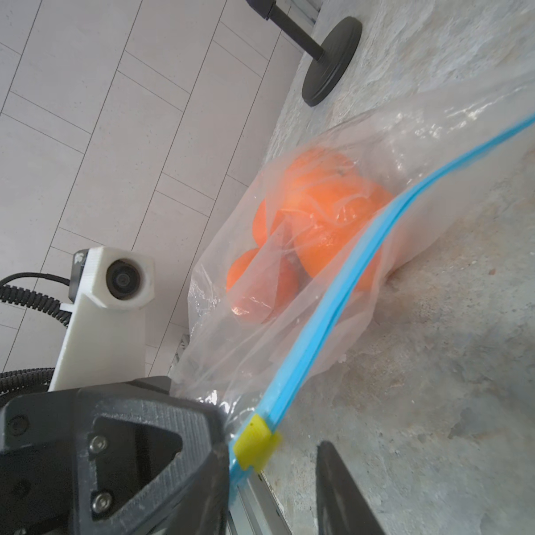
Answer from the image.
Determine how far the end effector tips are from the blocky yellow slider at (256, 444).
approximately 0.009 m

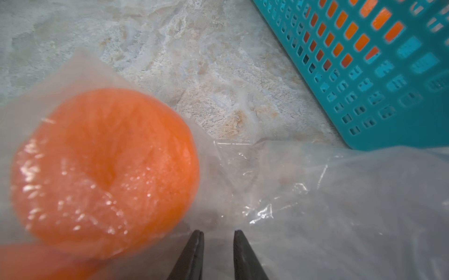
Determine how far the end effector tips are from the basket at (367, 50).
approximately 0.143 m

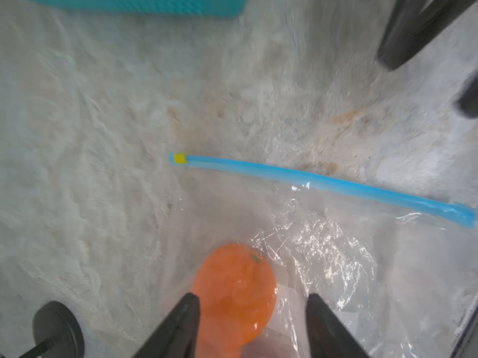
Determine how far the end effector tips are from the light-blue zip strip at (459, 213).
approximately 0.177 m

